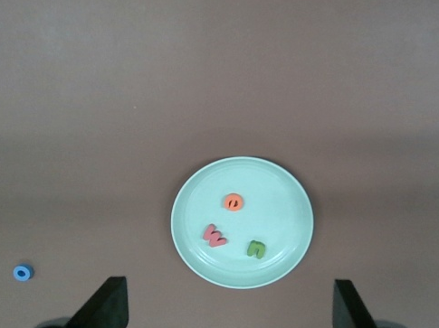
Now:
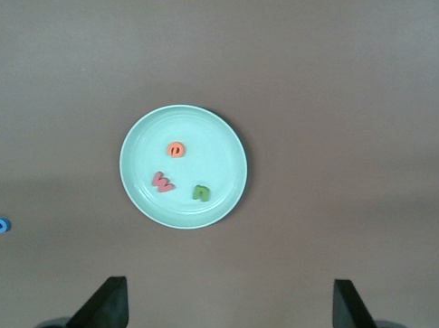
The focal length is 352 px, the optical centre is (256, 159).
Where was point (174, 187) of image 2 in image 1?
[227, 242]
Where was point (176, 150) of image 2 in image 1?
[235, 203]
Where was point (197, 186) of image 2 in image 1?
[253, 242]
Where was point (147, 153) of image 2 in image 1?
[201, 204]
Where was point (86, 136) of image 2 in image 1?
[131, 182]
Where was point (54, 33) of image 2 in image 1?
[104, 67]
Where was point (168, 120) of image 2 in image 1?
[228, 171]
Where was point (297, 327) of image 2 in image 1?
out of view
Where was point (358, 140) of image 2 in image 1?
[430, 201]
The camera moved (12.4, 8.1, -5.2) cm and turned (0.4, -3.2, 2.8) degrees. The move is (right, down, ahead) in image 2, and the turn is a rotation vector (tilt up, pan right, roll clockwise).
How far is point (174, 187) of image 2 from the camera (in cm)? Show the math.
Match in image 1: (227, 242)
Lens distortion: small
Without the rotation = (227, 242) rotated by (-0.4, 3.2, -2.8) degrees = (251, 245)
Disparity in x = 251 − 174 = 77 px
Pixels from centre = 251 − 256 = -5 px
Depth = (focal length × move right − pixels from centre × move ahead) / disparity = (352 × 12.4 − (-5) × (-5.2)) / 77 = (4364.8 − 26) / 77 = 4338.8 / 77 = 56.3 cm
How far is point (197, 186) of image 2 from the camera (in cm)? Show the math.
Match in image 1: (253, 242)
Lens distortion: small
Without the rotation = (253, 242) rotated by (-0.4, 3.2, -2.8) degrees = (277, 244)
Disparity in x = 277 − 197 = 80 px
Pixels from centre = 277 − 256 = 21 px
Depth = (focal length × move right − pixels from centre × move ahead) / disparity = (352 × 12.4 − 21 × (-5.2)) / 80 = (4364.8 − (-109.2)) / 80 = 4474 / 80 = 55.9 cm
